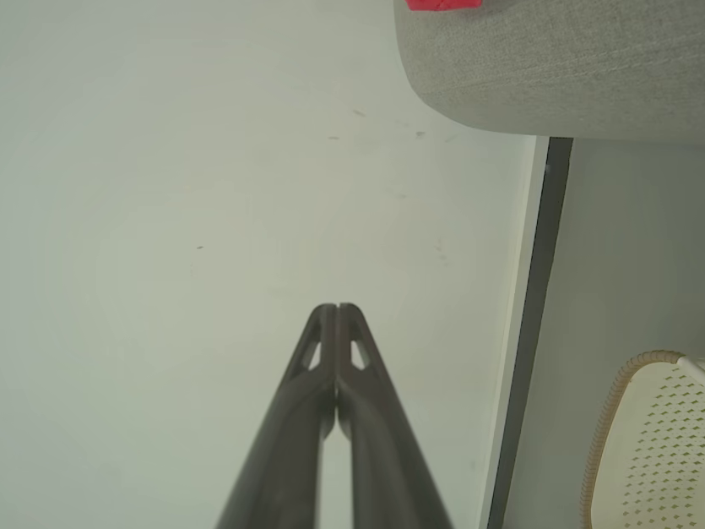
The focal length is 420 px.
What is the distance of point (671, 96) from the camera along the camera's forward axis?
0.586 ft

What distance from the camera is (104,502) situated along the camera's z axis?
76.2 centimetres

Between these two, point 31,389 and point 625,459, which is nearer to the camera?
point 625,459

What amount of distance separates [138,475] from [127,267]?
1.423 feet

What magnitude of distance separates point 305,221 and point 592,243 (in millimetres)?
442

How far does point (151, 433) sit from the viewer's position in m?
0.725

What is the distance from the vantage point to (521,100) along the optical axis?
282 mm

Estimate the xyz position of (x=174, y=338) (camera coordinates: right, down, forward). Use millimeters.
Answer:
(-299, 123, 672)

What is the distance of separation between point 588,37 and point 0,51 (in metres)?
0.653

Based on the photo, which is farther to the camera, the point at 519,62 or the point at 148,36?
the point at 148,36

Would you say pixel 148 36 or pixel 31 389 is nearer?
pixel 148 36

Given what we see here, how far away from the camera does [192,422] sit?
2.399 ft

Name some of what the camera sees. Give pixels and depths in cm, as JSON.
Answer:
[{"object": "seat", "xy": [656, 54], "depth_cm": 16.4}]

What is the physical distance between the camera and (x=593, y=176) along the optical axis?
616 millimetres

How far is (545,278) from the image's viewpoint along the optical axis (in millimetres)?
719

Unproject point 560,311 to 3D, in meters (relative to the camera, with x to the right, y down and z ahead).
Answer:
(0.364, 0.082, 0.703)

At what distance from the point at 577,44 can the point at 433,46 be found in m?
0.163

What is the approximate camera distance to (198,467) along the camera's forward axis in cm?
76.8
